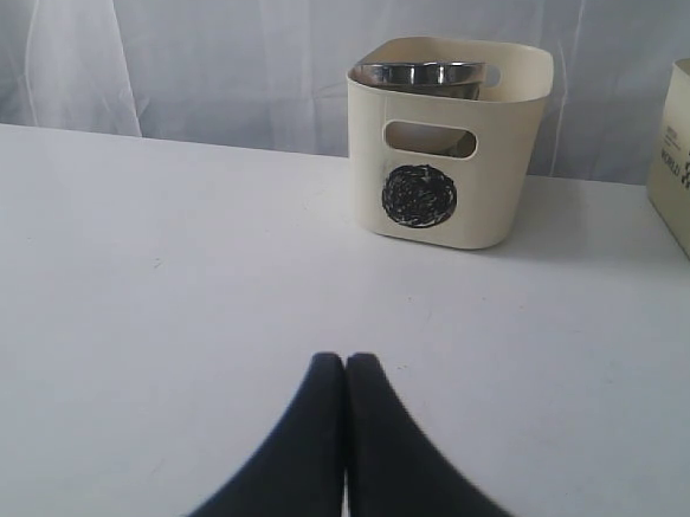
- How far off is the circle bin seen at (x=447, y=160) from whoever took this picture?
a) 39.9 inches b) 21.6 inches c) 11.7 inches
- b) 21.6 inches
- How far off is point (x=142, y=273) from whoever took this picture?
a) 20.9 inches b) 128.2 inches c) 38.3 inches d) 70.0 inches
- a) 20.9 inches
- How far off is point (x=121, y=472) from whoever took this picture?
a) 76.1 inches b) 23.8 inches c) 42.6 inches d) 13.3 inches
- d) 13.3 inches
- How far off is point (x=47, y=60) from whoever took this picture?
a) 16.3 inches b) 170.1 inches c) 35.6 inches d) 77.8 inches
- c) 35.6 inches
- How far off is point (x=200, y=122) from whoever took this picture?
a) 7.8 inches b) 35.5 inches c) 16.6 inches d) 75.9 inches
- b) 35.5 inches
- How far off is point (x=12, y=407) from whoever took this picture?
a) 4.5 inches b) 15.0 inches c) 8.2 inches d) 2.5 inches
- b) 15.0 inches
